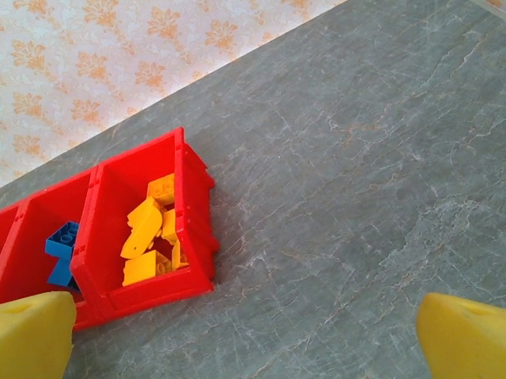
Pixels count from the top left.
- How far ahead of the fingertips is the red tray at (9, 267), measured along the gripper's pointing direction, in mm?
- 230 millimeters
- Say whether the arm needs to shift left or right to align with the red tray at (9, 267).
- left
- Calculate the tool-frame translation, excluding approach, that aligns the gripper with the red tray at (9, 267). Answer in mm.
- 266 millimeters left, 180 millimeters down
